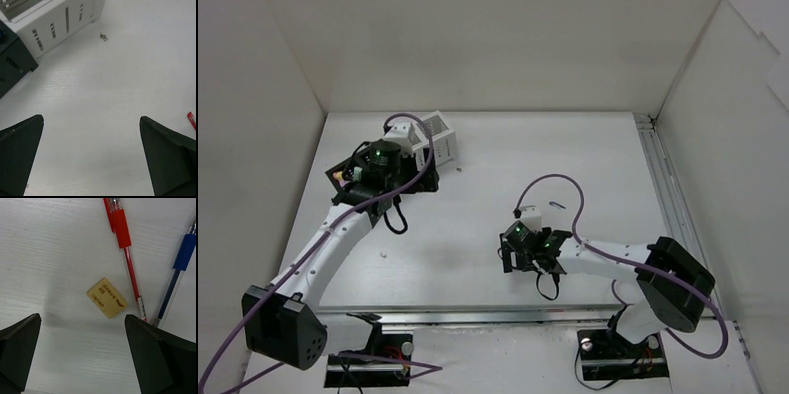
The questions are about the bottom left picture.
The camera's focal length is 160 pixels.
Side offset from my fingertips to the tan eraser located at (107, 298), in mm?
Just about 22 mm to the right.
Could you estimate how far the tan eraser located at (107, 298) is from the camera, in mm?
141 mm or so.
